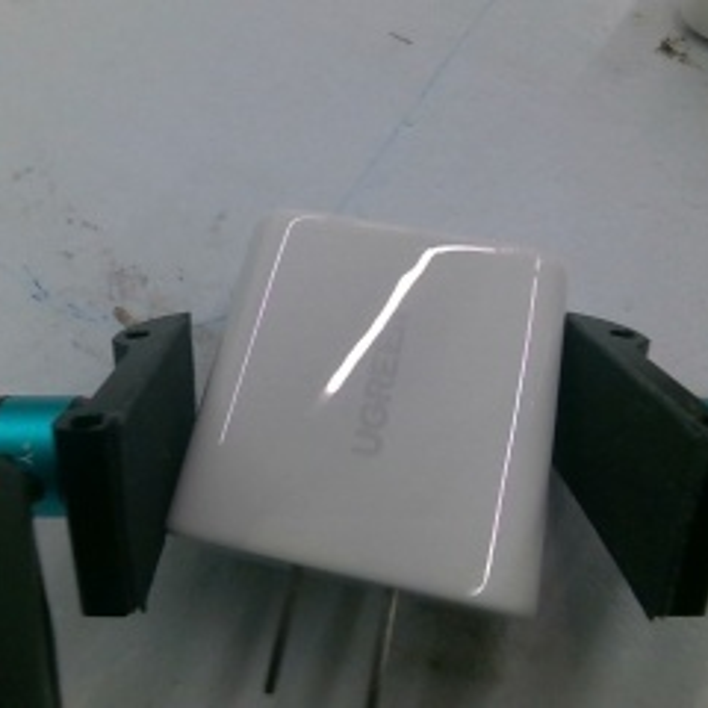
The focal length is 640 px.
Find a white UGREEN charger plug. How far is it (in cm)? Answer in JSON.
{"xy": [364, 476], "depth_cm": 7.4}
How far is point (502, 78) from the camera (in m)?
0.136
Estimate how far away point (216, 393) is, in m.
0.080
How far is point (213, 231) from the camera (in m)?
0.126
